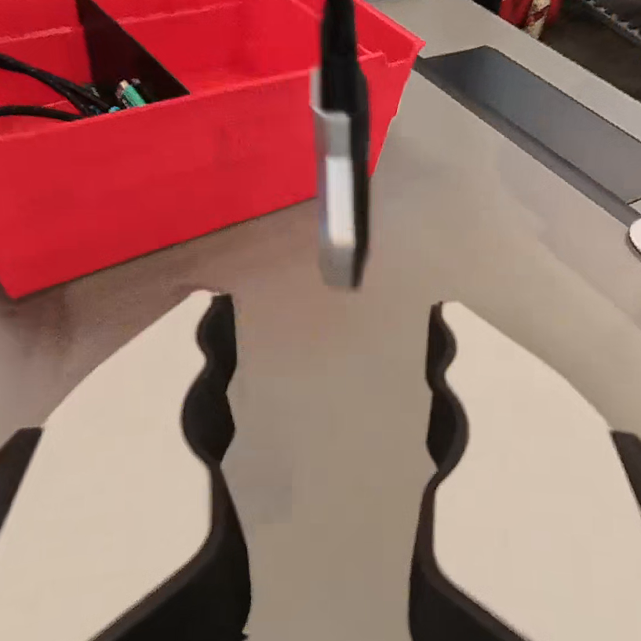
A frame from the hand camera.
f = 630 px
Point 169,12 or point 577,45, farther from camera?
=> point 577,45
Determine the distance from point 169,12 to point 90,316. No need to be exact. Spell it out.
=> twenty-eight centimetres
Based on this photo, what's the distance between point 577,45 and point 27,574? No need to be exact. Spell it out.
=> two hundred eighty-seven centimetres
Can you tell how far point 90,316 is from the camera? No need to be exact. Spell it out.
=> thirty-six centimetres
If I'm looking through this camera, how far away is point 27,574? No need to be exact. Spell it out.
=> seven centimetres
